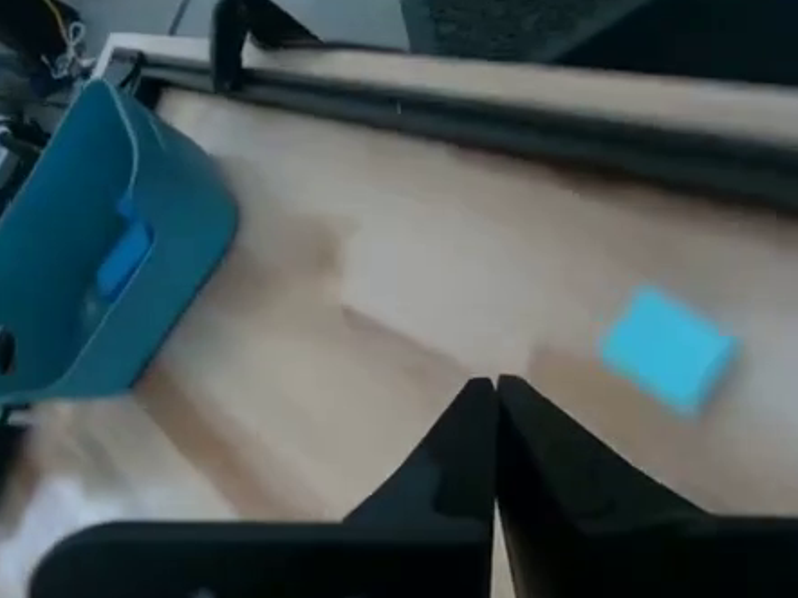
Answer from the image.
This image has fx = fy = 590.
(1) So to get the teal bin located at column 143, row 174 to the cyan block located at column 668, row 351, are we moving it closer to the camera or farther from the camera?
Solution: Closer
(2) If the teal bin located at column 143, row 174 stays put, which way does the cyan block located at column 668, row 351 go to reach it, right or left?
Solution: Left
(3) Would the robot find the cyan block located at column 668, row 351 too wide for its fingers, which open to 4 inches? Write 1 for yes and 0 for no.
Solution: 0
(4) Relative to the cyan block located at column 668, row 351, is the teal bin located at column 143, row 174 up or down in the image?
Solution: Up
